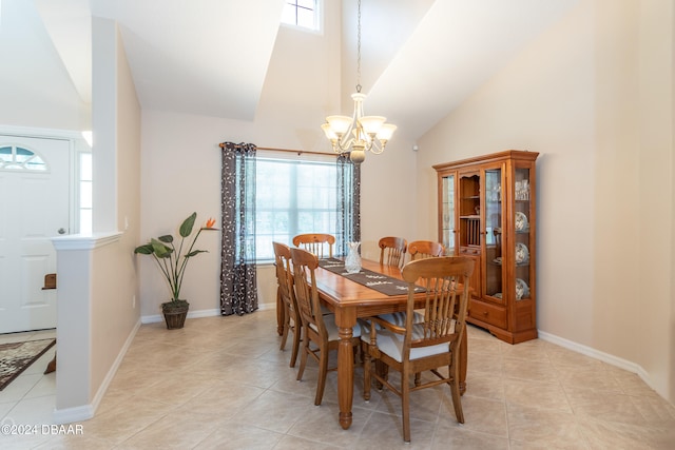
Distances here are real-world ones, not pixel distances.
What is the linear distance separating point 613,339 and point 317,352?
2.44 metres

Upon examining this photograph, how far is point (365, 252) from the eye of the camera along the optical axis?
495 centimetres

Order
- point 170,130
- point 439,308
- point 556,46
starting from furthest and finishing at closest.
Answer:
point 170,130 → point 556,46 → point 439,308

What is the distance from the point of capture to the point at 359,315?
1988 mm

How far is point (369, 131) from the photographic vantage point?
260cm

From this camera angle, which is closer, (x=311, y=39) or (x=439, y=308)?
(x=439, y=308)

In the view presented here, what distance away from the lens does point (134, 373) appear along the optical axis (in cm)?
262

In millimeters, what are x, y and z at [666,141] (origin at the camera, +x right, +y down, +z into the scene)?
(2211, -561, 2270)

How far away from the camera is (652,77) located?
2402 millimetres

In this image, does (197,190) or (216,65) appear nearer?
(216,65)

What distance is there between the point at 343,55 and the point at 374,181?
5.87ft

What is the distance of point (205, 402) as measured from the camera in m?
2.24

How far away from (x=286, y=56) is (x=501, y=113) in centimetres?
270

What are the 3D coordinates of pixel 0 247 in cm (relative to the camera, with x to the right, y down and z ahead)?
(-342, 22, 342)

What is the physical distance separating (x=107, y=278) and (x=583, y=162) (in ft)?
13.1

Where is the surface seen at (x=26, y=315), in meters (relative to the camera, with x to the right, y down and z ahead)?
(-3.25, 0.95, 3.53)

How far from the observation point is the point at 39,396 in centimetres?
228

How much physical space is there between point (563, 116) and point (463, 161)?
0.97 metres

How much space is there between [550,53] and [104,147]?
3.97 m

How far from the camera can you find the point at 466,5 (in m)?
2.93

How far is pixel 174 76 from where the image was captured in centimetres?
335

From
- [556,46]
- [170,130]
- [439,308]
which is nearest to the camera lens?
[439,308]

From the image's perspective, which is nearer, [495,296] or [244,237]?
[495,296]
